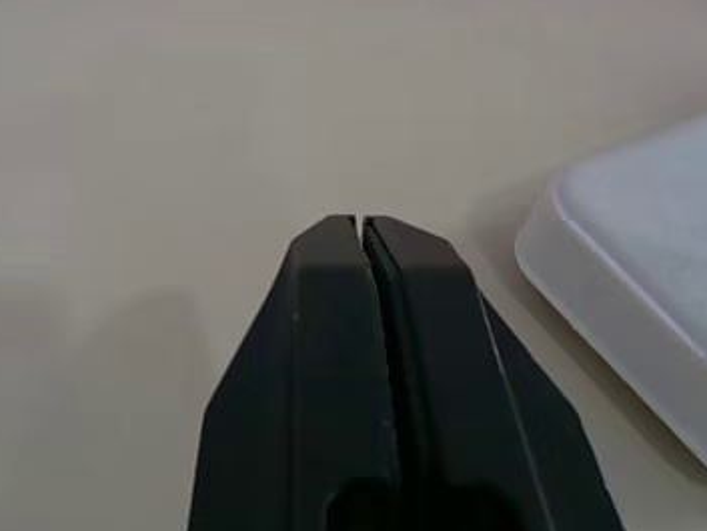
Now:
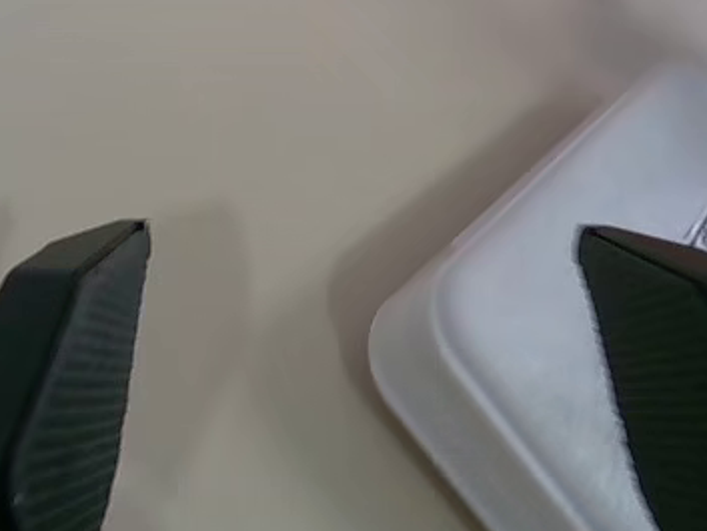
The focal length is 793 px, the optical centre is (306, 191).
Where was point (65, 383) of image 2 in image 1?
on the gripper
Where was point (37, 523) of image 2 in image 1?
on the gripper
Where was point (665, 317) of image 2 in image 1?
on the gripper
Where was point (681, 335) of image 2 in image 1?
on the gripper
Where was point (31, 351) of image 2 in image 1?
on the gripper
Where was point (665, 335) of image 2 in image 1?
on the gripper
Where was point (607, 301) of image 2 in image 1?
on the gripper
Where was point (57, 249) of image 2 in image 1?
on the gripper
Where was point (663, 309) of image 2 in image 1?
on the gripper
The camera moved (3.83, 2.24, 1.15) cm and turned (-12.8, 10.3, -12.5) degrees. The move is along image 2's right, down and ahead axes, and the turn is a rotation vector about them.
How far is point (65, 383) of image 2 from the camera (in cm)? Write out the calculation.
In image 1: it moves with the camera, so can't triangulate
Depth by eye: about 6.8 cm
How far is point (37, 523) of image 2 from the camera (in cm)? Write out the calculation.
In image 1: it moves with the camera, so can't triangulate
Depth by eye: about 6.2 cm
